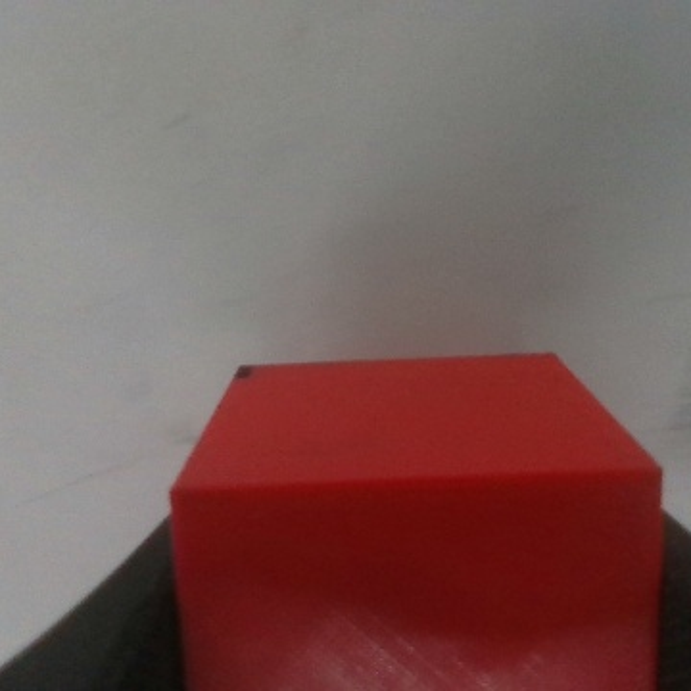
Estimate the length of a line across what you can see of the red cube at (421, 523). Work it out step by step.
Physical size ≈ 5.4 cm
Edge pixels: (173, 523), (661, 523)
Size in pixels = 661 - 173 = 488 px
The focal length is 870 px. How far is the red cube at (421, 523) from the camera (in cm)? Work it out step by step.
Distance from the camera = focal length * physical size / size in pixels = 870 * 5.4 / 488 = 9.6 cm
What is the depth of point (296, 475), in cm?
9.8
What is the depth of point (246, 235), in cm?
15.5
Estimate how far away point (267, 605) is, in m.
0.096
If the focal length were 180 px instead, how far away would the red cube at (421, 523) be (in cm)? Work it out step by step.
Distance from the camera = focal length * physical size / size in pixels = 180 * 5.4 / 488 = 2.0 cm
